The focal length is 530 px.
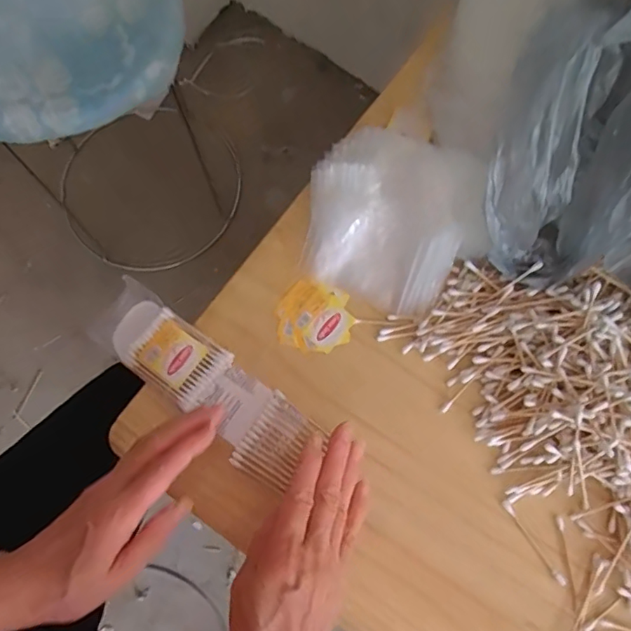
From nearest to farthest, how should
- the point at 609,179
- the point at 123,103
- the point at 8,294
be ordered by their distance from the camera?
the point at 609,179
the point at 123,103
the point at 8,294

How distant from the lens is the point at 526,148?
348 millimetres

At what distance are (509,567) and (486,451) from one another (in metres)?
0.085

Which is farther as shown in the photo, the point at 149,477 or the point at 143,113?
the point at 143,113

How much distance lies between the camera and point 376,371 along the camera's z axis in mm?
441

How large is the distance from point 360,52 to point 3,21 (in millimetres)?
737

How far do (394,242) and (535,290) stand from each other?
0.120 meters

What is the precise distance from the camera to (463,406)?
17.04 inches

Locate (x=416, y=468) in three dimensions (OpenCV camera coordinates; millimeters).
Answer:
(79, 120, 416)

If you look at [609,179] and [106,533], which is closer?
[106,533]

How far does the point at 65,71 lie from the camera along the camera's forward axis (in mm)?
599

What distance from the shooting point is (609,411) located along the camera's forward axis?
0.403 m

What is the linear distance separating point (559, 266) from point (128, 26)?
1.728ft

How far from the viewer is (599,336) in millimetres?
416

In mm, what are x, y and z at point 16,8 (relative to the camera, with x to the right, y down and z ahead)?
(-342, -351, 608)

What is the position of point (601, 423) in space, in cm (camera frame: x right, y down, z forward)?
(21.7, 8.2, 40.4)

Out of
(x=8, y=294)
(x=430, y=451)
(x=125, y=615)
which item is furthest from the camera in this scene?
(x=8, y=294)

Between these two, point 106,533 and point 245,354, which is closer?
point 106,533

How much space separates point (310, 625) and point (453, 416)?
0.188 metres

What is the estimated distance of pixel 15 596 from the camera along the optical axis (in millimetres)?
313

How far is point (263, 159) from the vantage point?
1003mm

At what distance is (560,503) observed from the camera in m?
0.413

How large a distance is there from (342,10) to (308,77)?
0.171m
